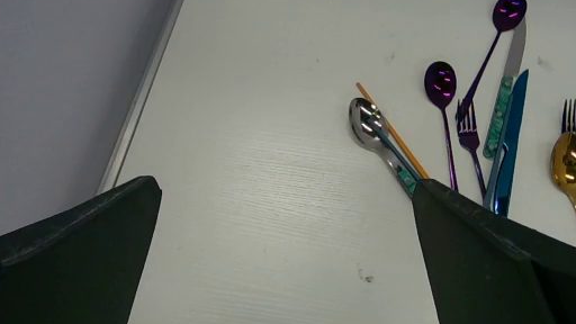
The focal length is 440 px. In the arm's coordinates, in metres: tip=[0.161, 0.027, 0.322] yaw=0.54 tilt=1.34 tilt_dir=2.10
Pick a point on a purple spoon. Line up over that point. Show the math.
Purple spoon: pixel (439, 79)
Where the gripper would land: (294, 294)
Offset right in the picture ≈ 0.168 m
Offset up in the picture ≈ 0.236 m
Picture right, in the arm's axes = (cos(yaw), sin(yaw)) = (cos(0.54), sin(0.54)) = (0.858, 0.514)
Picture up, in the arm's axes = (-sin(yaw), cos(yaw)) = (-0.514, 0.858)
Move = offset right × picture right + offset up × picture up = 0.168 × (0.858, 0.514) + 0.236 × (-0.514, 0.858) = (0.023, 0.289) m
Goal = tip + move = (0.161, 0.027) + (0.023, 0.289) = (0.184, 0.316) m
Distance to move = √(0.023² + 0.289²) = 0.290 m
Lined up already (within 0.02 m)? 0.290 ≥ 0.02, so no
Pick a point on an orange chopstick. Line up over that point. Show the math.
Orange chopstick: pixel (397, 137)
Where the gripper would land: (294, 294)
Offset right in the picture ≈ 0.117 m
Offset up in the picture ≈ 0.170 m
Picture right, in the arm's axes = (cos(yaw), sin(yaw)) = (cos(0.54), sin(0.54)) = (0.858, 0.514)
Picture up, in the arm's axes = (-sin(yaw), cos(yaw)) = (-0.514, 0.858)
Move = offset right × picture right + offset up × picture up = 0.117 × (0.858, 0.514) + 0.170 × (-0.514, 0.858) = (0.013, 0.206) m
Goal = tip + move = (0.161, 0.027) + (0.013, 0.206) = (0.174, 0.233) m
Distance to move = √(0.013² + 0.206²) = 0.206 m
Lined up already (within 0.02 m)? 0.206 ≥ 0.02, so no
